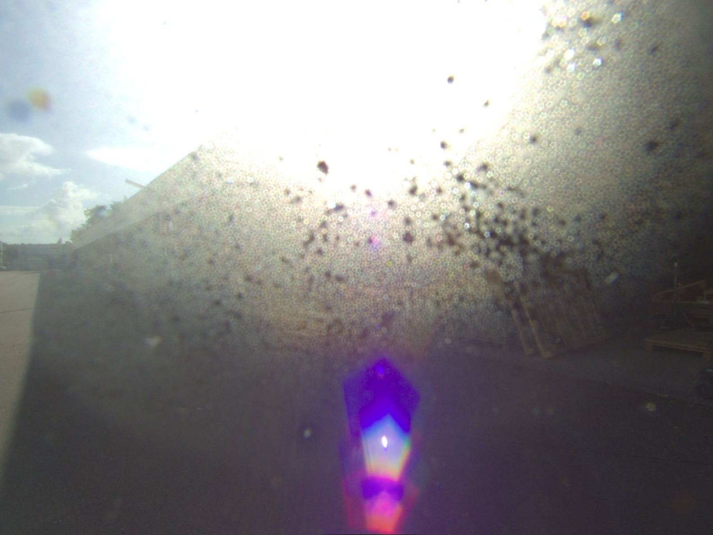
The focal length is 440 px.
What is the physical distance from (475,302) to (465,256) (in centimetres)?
116

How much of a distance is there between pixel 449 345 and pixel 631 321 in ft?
15.6

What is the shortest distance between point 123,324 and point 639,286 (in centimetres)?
1361

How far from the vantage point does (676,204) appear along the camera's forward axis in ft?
53.4

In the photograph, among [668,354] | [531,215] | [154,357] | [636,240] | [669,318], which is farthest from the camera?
[636,240]

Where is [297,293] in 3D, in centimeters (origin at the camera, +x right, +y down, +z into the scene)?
(-194, 82, 1456)

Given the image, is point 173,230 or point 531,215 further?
point 173,230

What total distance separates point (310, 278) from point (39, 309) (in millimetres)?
8700

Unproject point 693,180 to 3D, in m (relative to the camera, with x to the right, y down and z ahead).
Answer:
(12.27, -3.05, 15.55)

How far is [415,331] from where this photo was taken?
789 centimetres

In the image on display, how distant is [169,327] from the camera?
31.6ft

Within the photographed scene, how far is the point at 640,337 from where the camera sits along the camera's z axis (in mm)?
7333

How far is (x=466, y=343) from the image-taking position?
706 cm

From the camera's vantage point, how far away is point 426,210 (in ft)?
31.8

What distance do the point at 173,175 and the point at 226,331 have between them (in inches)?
570

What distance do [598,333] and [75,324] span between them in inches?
433

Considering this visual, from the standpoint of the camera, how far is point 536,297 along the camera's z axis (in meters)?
6.17

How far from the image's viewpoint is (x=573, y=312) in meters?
6.67

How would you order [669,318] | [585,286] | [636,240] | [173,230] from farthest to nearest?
[173,230] → [636,240] → [669,318] → [585,286]

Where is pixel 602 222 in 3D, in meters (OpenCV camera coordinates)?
(7.21, -1.25, 12.55)

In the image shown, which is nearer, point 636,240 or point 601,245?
point 601,245

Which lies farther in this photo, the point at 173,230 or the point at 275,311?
the point at 173,230

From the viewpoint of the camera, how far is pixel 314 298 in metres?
15.6
